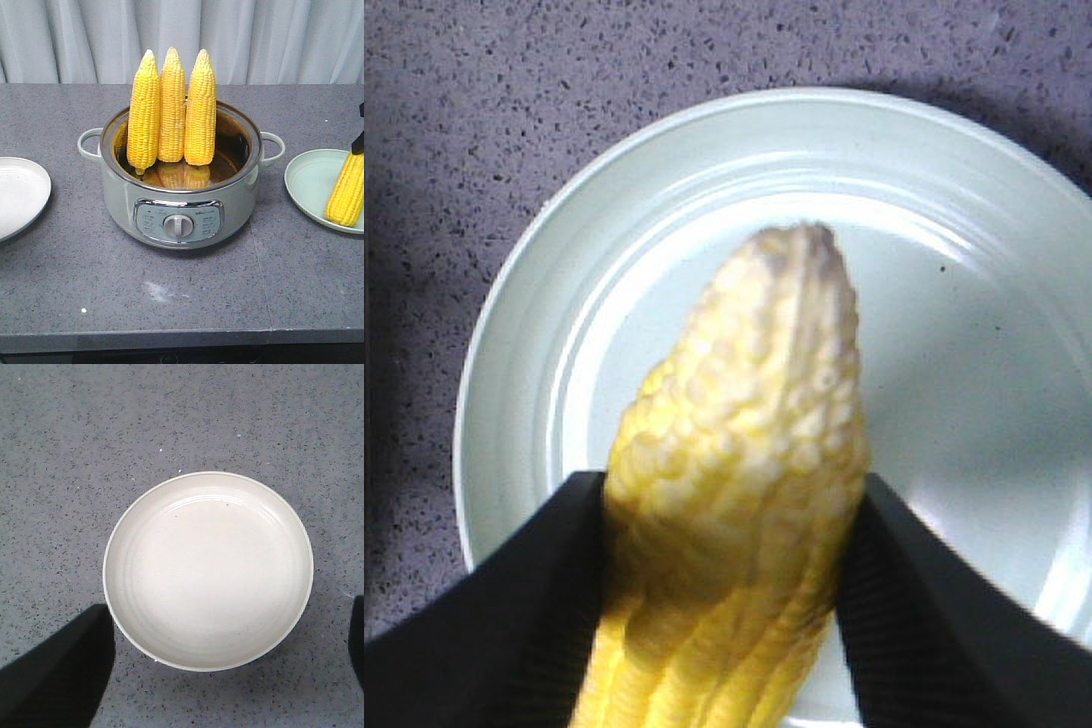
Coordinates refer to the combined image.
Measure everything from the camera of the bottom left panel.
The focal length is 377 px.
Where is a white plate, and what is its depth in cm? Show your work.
Location: (208, 569)
Opposite edges: (102, 571), (313, 571)
Apparent size = 313 - 102 = 211 px
Real size ≈ 19.3 cm
Depth = focal length * real size / apparent size = 377 * 19.3 / 211 = 34.5 cm
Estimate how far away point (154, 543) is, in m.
0.378
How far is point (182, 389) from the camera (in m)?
0.483
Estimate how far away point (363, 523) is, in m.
0.397
